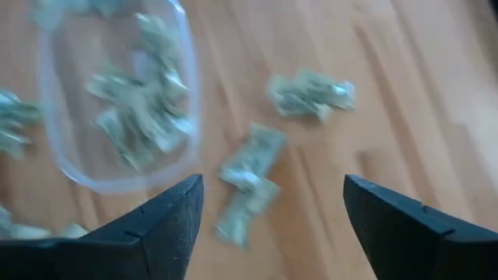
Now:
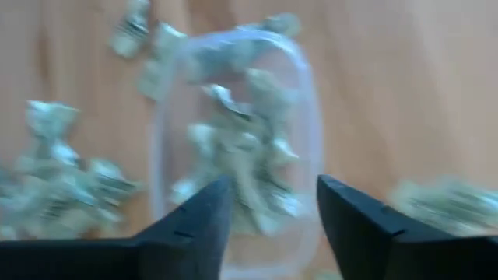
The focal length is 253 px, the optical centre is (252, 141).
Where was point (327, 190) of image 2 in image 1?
on the gripper
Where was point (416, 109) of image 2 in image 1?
[286, 27]
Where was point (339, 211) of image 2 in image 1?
on the gripper
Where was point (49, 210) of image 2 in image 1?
out of view
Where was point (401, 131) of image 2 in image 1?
[276, 45]
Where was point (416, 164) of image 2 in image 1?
[289, 69]
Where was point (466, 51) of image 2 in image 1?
out of view
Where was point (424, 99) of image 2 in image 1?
[292, 19]
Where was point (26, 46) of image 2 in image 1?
out of view
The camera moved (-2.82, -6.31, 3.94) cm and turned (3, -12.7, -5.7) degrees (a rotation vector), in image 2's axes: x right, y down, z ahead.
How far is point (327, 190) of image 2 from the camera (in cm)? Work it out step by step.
In image 1: it moves with the camera, so can't triangulate
Estimated depth ≈ 9.2 cm
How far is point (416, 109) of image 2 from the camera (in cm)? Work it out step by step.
In image 1: (286, 27)
Lens distortion: small
Corrected for the turn = (286, 27) rotated by (-3, 12.7, 5.7) degrees = (356, 43)
Parallax in y = 43 - 109 = -66 px
Pixels from centre = 43 - 141 = -98 px
Depth = (focal length × move down - pixels from centre × move ahead) / parallax = (253 × (-6.31) - (-98) × 3.94) / (-66) = (-1596.43 - (-386.12)) / (-66) = -1210.31 / (-66) = 18.3 cm
